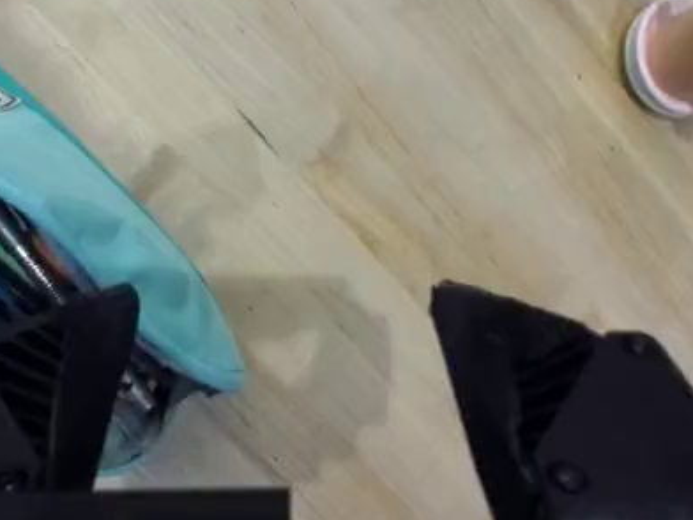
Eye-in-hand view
viewer distance to the pinkish roll at (688, 52):
42.6 centimetres
viewer distance to point (317, 340):
38.2 centimetres
